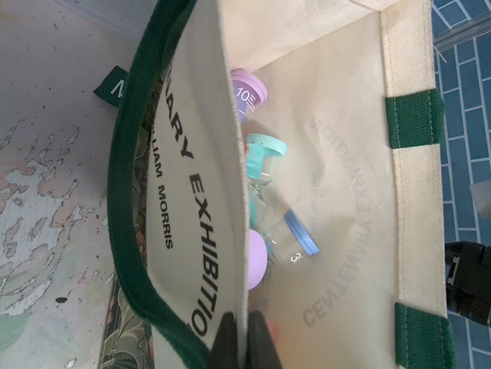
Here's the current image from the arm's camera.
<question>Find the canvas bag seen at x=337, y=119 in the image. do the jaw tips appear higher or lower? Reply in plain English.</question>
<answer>The jaw tips are lower in the image.</answer>
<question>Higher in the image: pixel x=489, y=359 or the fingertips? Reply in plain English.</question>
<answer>In the image, the fingertips appear higher than pixel x=489, y=359.</answer>
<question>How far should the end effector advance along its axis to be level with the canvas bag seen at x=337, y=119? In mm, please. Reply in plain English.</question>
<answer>The approach-axis offset between the TCP and the canvas bag seen at x=337, y=119 is 178mm.</answer>
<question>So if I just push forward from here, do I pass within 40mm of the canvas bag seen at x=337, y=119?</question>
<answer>No</answer>
